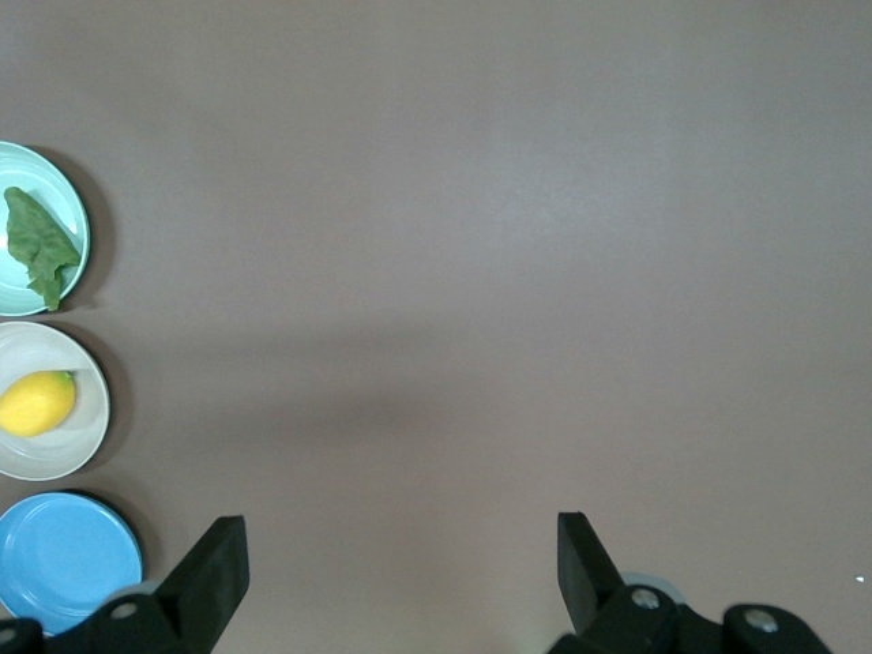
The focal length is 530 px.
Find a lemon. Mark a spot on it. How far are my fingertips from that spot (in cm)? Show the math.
Where the fingertips would meet: pixel (404, 521), depth ~ 16.4 cm
Lemon: pixel (37, 402), depth ~ 59.3 cm
Ahead = object depth - fingertip depth = 59.3 - 16.4 = 42.9 cm
Right of the fingertips ~ -44.6 cm
Down from the fingertips ~ 2.4 cm
Distance = sqrt(ahead**2 + right**2 + down**2) = sqrt(42.9**2 + (-44.6)**2 + 2.4**2) = 61.9 cm
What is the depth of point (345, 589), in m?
0.67
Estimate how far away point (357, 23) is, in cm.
57.4
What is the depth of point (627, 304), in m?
0.60
